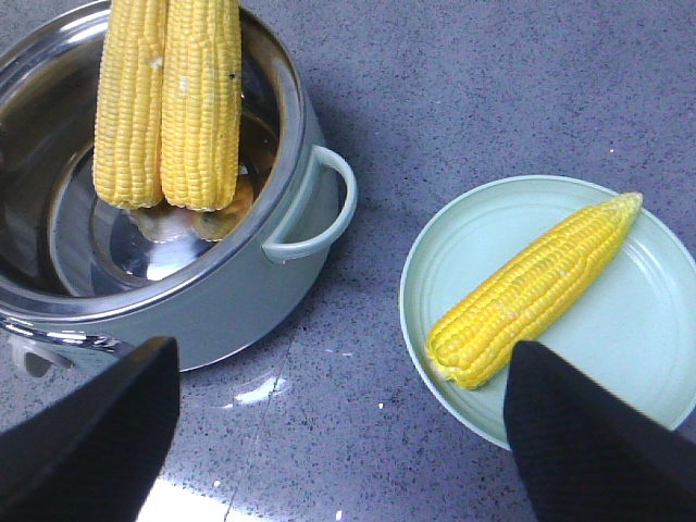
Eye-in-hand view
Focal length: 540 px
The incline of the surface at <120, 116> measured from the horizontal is 37°.
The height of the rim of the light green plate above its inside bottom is 1.9 cm.
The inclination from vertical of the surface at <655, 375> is 62°.
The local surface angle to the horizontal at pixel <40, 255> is 81°.
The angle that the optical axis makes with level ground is 65°.
